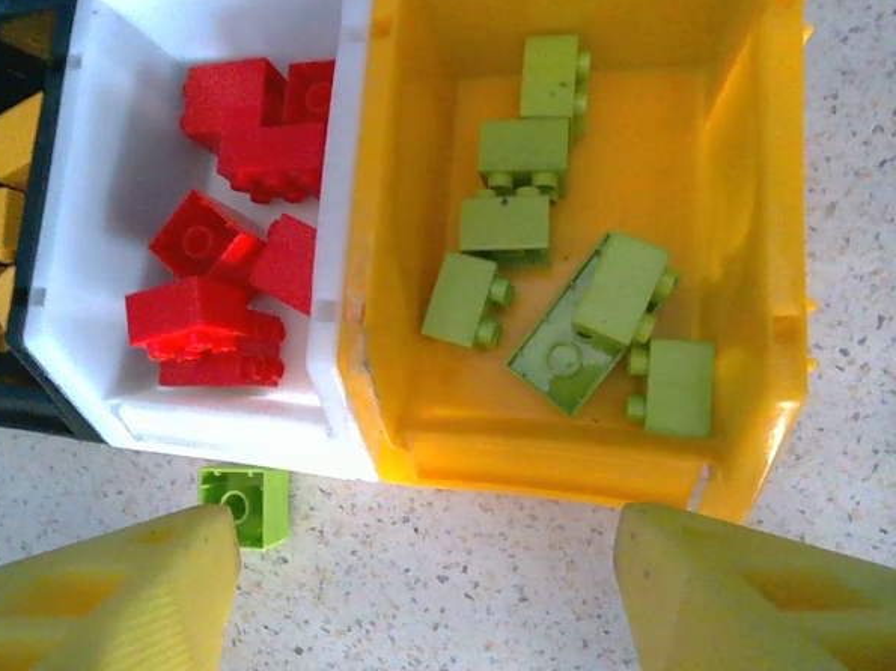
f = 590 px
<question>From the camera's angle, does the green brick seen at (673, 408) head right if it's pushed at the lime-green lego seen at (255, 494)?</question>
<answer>no</answer>
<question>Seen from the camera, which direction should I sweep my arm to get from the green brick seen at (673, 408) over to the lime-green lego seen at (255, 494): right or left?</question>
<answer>left</answer>
